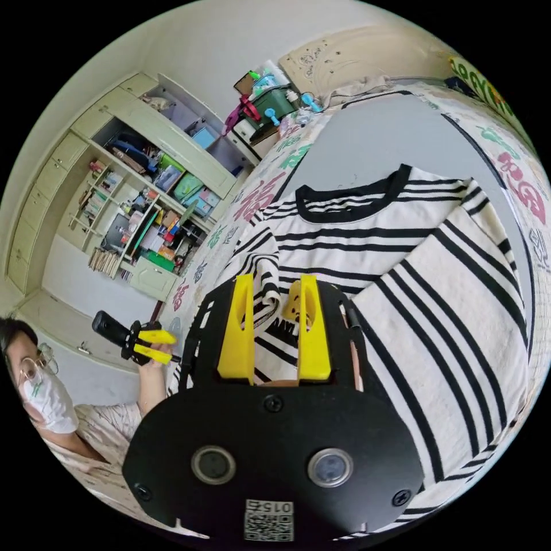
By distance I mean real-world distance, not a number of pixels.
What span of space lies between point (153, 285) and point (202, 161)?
183.5 centimetres

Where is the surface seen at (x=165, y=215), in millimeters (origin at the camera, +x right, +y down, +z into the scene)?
(-1562, -928, 1931)

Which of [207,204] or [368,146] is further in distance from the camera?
[207,204]

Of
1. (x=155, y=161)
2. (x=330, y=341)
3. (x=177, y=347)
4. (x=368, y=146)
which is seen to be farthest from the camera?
(x=155, y=161)

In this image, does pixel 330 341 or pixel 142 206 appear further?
pixel 142 206

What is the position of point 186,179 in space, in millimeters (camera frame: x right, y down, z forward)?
(-1192, -1368, 1789)

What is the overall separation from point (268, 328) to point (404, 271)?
0.174 m

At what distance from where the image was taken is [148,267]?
176.0 cm

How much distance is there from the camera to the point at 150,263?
5.818ft

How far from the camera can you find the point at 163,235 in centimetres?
201.8

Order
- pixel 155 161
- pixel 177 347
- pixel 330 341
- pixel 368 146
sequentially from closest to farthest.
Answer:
pixel 330 341
pixel 368 146
pixel 177 347
pixel 155 161

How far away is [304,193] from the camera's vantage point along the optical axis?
0.952ft

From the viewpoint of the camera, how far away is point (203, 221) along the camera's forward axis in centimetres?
214.5

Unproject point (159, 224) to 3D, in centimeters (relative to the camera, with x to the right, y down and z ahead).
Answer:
(-165.4, -81.2, 194.8)

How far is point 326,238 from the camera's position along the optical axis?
207 millimetres

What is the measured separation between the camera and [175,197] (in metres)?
1.845

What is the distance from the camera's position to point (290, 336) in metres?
0.185

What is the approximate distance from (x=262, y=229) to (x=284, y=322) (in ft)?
0.615

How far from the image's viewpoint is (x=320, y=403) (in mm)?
44

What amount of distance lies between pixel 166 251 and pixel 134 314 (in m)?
1.252

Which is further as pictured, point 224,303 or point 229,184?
point 229,184

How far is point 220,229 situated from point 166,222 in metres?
1.852

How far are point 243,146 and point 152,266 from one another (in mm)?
1861
